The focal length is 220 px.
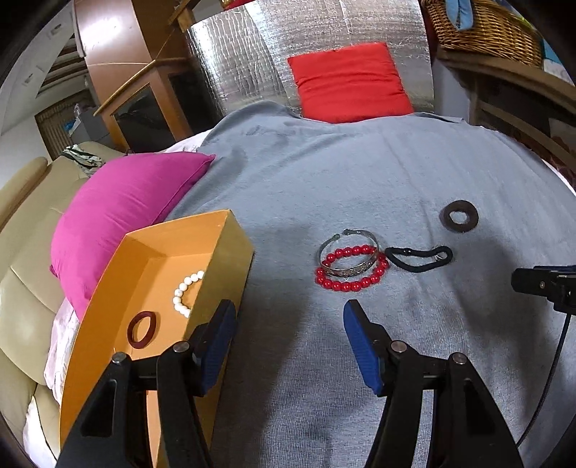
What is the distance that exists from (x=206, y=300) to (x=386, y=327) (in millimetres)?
144

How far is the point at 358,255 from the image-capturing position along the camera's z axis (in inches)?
8.48

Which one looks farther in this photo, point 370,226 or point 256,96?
point 256,96

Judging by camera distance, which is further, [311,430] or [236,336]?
[236,336]

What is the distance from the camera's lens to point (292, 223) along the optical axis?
0.908 ft

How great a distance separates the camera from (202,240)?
0.819 feet

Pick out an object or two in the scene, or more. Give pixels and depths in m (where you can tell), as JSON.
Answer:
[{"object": "wicker basket", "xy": [482, 21]}, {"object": "black hair tie", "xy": [419, 257]}, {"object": "beige sofa", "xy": [21, 270]}, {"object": "red cushion", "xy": [351, 83], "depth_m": 0.594}, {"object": "dark brown ring", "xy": [460, 215]}, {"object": "white bead bracelet", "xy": [183, 288]}]

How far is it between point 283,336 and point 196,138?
0.651 meters

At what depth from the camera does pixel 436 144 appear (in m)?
0.335

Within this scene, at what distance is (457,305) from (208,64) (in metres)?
1.119

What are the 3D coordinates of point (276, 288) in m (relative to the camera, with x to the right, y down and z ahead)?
(-0.011, 0.042, 0.217)

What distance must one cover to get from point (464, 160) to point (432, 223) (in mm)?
215

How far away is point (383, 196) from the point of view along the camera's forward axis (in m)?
0.261

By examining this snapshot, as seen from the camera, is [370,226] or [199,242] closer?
[370,226]

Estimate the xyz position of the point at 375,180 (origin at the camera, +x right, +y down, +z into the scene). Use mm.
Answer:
(128, -96, 292)

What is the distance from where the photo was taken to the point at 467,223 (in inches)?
7.42

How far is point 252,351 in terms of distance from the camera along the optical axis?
0.175 meters

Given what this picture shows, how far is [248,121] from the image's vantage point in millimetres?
535
